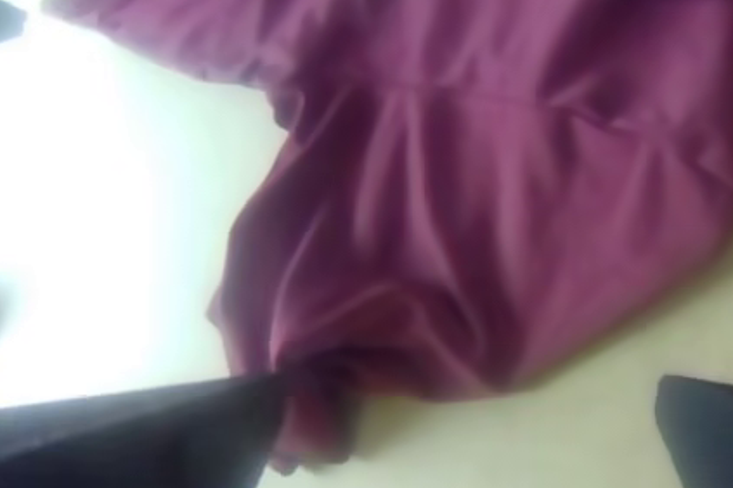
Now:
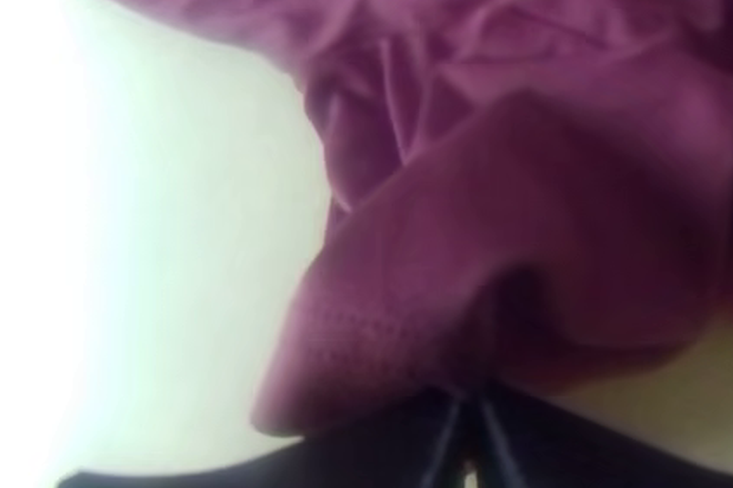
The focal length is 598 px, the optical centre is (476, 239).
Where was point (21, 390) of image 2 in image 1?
[101, 386]
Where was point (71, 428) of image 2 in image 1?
hidden
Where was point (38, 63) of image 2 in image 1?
[90, 114]
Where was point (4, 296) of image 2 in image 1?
[80, 311]
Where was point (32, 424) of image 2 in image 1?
hidden
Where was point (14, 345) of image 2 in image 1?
[93, 349]
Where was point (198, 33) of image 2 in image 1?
[224, 77]
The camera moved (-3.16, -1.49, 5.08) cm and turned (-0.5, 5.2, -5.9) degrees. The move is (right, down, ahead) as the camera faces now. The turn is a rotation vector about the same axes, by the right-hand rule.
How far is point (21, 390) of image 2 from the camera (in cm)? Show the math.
Same point in image 1: (101, 386)
Lens distortion: too large to triangulate
Depth ~ 23.2 cm
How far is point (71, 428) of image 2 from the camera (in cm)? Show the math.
Same point in image 1: hidden, so can't triangulate
Depth ~ 21.4 cm
